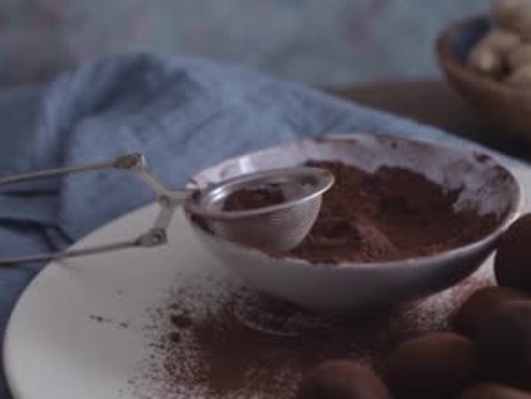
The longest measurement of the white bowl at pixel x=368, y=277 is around 11.5cm.
